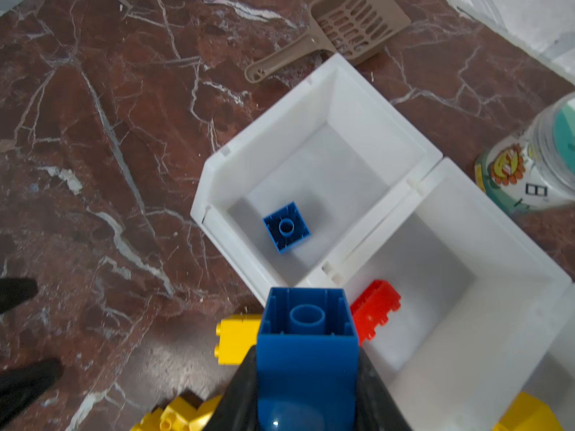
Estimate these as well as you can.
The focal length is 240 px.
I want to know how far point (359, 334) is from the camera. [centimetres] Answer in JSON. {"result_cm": 20.2}
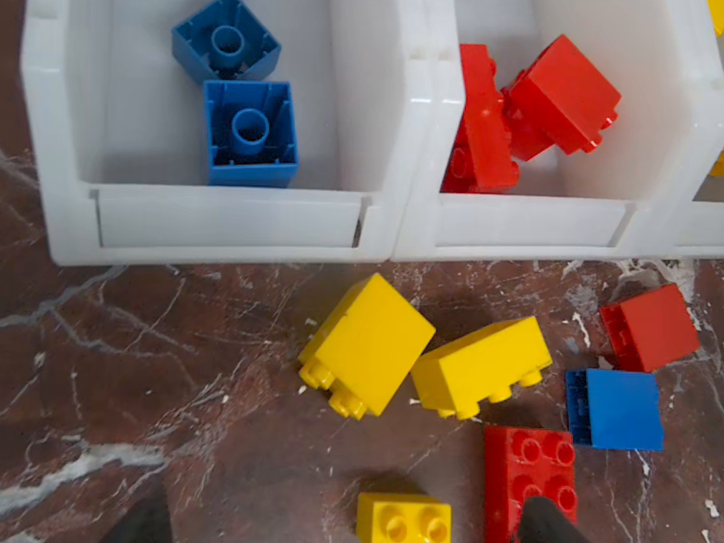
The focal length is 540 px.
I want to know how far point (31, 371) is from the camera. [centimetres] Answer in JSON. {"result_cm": 19.4}
